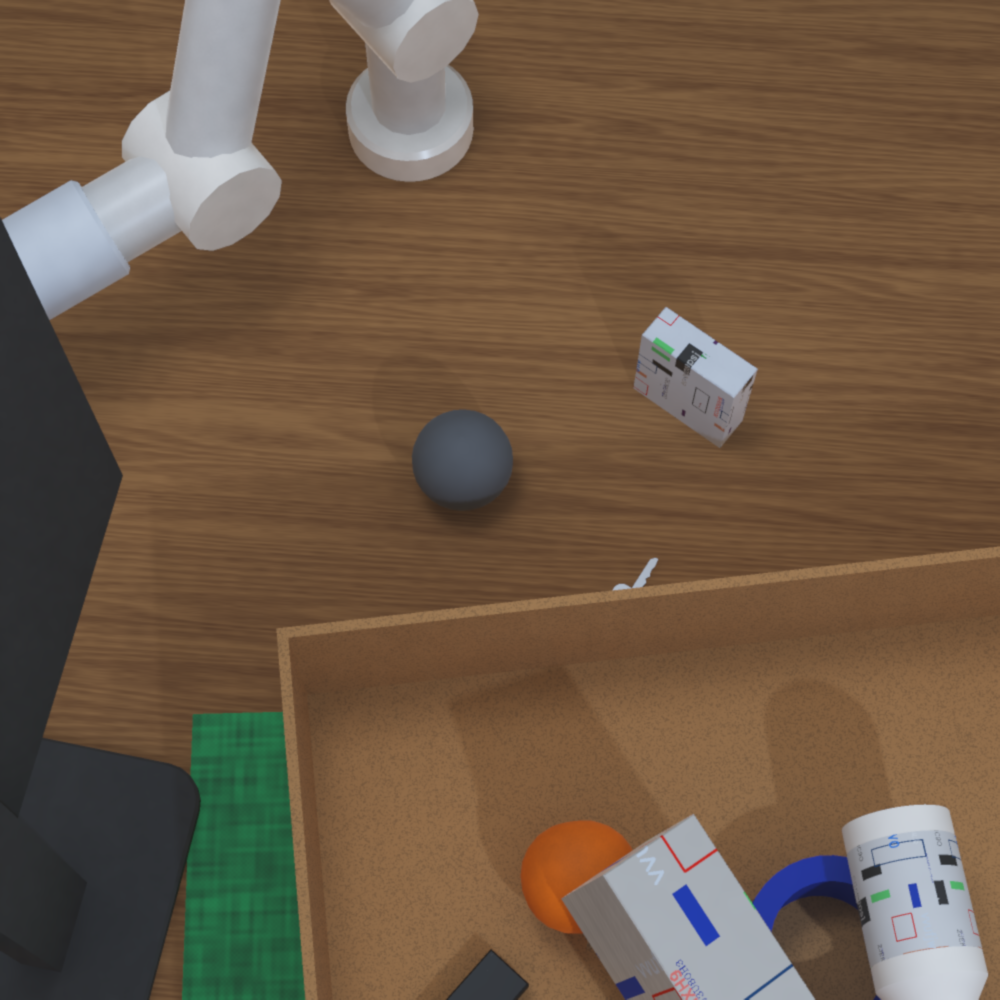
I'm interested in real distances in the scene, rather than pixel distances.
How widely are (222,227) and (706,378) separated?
32.1 centimetres

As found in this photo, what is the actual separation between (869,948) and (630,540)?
0.318 meters

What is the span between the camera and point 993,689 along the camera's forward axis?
118.1cm

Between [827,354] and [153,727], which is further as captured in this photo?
[827,354]

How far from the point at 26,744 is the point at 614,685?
1.214 ft

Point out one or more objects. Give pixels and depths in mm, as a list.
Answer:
- ball (462, 460): 1176 mm

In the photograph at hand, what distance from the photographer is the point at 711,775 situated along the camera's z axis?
1159 millimetres

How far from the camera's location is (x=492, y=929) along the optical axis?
112.2 cm

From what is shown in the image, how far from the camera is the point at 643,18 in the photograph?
4.543 feet

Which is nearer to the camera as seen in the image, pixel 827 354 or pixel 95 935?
pixel 95 935

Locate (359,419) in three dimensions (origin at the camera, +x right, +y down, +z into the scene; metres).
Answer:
(-0.096, -0.055, 1.257)

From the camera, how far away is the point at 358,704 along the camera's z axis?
117.6cm

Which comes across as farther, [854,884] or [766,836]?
[766,836]

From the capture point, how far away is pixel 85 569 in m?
1.090

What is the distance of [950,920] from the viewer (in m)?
1.015

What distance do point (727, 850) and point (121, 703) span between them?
396 millimetres

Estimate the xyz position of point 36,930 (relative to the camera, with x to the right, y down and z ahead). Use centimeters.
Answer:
(-26.1, 24.3, 103.5)

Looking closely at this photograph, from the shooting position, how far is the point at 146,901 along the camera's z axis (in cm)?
112.1
